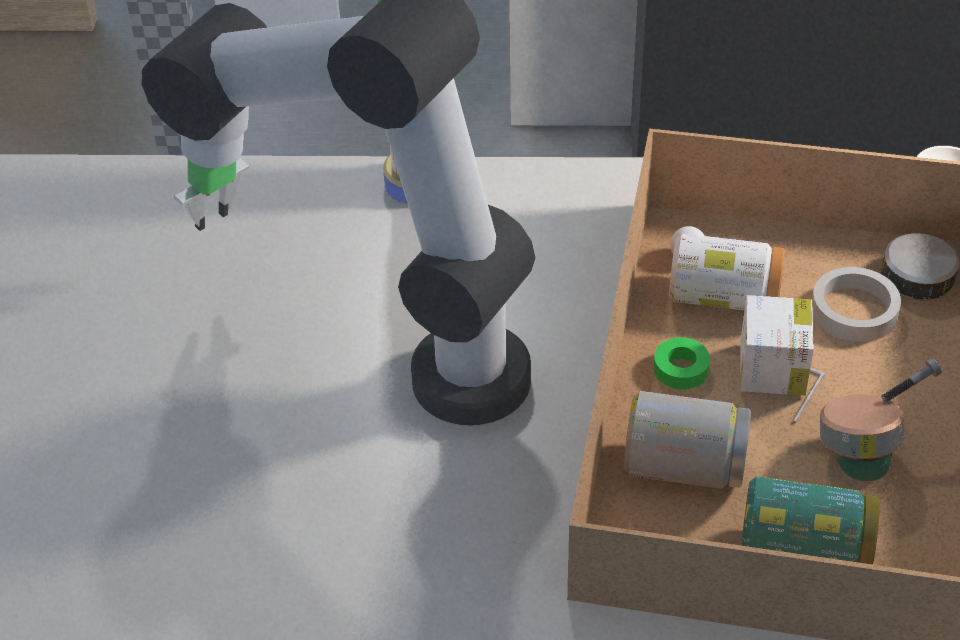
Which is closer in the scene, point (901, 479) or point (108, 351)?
point (901, 479)

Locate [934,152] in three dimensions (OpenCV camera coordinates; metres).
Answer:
(0.572, -0.211, 2.055)

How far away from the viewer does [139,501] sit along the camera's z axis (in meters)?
1.714

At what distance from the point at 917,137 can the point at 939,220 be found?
137.9 centimetres

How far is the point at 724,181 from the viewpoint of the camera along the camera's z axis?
6.461ft

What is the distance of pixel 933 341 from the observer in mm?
1847

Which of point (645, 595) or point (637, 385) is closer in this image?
point (645, 595)

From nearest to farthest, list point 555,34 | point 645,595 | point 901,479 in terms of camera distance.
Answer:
point 645,595
point 901,479
point 555,34

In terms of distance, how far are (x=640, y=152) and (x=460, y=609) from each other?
72.80 inches

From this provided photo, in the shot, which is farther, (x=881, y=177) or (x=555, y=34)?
(x=555, y=34)

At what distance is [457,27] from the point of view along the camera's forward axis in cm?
152.4

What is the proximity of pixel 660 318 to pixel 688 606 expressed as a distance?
410mm

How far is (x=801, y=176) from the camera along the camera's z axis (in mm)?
1941

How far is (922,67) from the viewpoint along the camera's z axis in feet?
10.308

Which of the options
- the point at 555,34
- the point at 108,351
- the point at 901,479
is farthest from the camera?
the point at 555,34

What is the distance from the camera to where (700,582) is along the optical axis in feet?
5.092

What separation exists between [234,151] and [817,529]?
0.733 m

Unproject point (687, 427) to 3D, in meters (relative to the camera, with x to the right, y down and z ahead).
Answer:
(0.210, 0.109, 1.653)

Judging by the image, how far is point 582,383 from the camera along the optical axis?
5.965 ft

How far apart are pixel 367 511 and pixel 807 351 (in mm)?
496

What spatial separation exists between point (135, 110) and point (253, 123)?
0.277 m

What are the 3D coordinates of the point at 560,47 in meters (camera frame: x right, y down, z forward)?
(0.170, -0.575, 3.447)

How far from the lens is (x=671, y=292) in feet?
6.115
